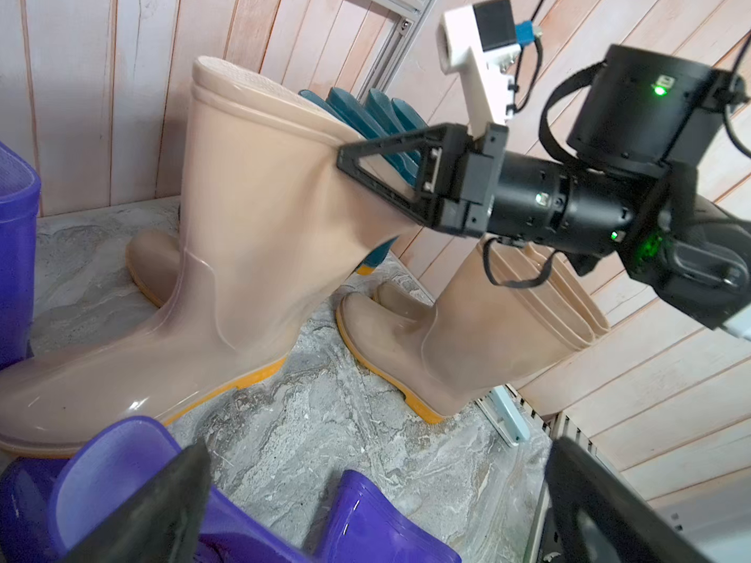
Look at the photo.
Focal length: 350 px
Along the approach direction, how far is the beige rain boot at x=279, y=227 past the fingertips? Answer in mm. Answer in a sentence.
The approach depth from the fingertips to the beige rain boot at x=279, y=227 is about 185 mm.
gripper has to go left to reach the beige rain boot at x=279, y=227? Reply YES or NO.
YES
